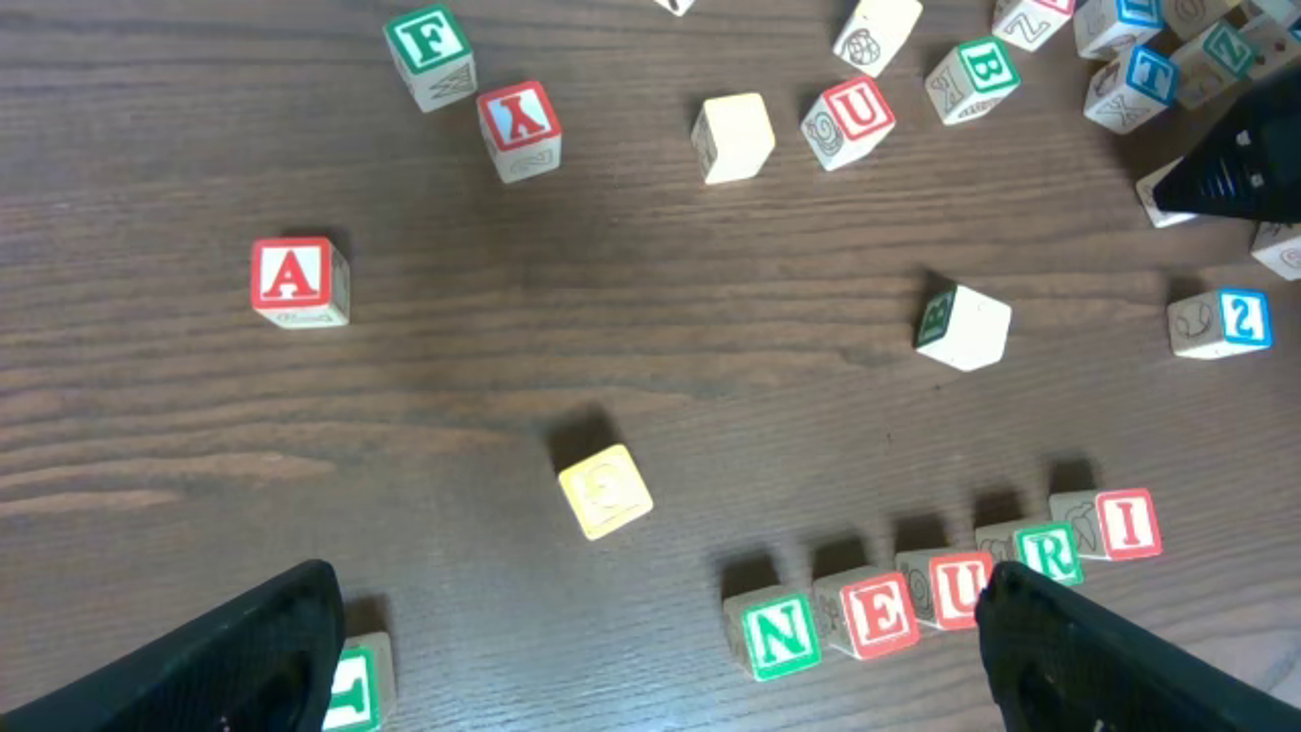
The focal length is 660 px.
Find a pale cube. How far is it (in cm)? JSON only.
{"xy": [968, 318], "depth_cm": 31.4}
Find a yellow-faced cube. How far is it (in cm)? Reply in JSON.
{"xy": [606, 495], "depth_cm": 26.9}
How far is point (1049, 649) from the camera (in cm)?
7.6
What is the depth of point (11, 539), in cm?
25.7
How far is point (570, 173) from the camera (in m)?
0.328
